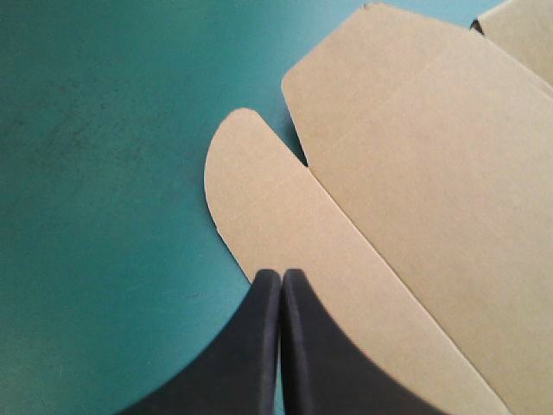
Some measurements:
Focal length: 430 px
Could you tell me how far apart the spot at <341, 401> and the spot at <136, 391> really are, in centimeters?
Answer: My estimate is 30.1 centimeters.
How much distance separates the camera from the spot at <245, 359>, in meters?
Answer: 0.075 meters or so.
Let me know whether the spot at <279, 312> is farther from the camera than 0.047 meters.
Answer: yep
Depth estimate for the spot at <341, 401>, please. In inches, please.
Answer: The spot at <341, 401> sits about 2.5 inches away.
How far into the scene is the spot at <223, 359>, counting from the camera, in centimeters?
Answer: Maybe 7.5 centimeters.
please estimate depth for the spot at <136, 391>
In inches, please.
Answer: The spot at <136, 391> sits about 12.4 inches away.
